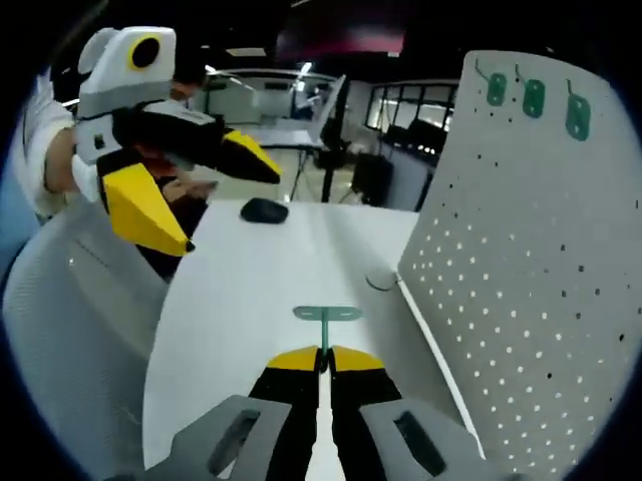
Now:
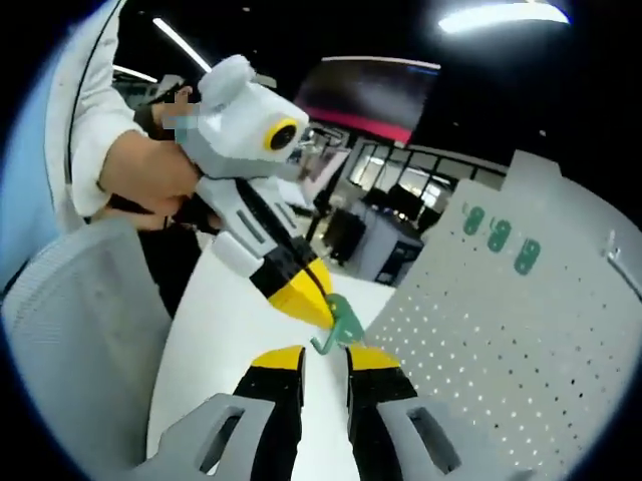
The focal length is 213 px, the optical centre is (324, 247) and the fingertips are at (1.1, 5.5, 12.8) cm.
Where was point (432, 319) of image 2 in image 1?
[468, 244]
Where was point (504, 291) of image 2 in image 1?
[560, 169]
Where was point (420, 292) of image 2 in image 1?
[448, 211]
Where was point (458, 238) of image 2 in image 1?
[484, 114]
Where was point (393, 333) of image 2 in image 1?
[424, 270]
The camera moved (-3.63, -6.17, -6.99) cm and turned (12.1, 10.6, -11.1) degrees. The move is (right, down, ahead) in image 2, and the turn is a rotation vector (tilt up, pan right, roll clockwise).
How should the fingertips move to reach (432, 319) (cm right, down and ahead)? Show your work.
Match in image 1: (468, 244)
Lens distortion: too large to triangulate
Estimated depth ≈ 27.7 cm
Right of the camera ≈ 16.2 cm
Down from the camera ≈ 10.7 cm
Offset = (right, down, depth) - fingertips = (16.2, 10.7, 27.7) - (1.1, 5.5, 12.8) = (15.1, 5.2, 14.9) cm
If I closed now, would that point be between the fingertips? no
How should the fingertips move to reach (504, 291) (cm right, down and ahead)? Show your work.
Match in image 1: (560, 169)
Lens distortion: too large to triangulate
Estimated depth ≈ 18.6 cm
Right of the camera ≈ 21.8 cm
Down from the camera ≈ 5.3 cm
Offset = (right, down, depth) - fingertips = (21.8, 5.3, 18.6) - (1.1, 5.5, 12.8) = (20.7, -0.2, 5.8) cm
If I closed now, would that point be between the fingertips? no
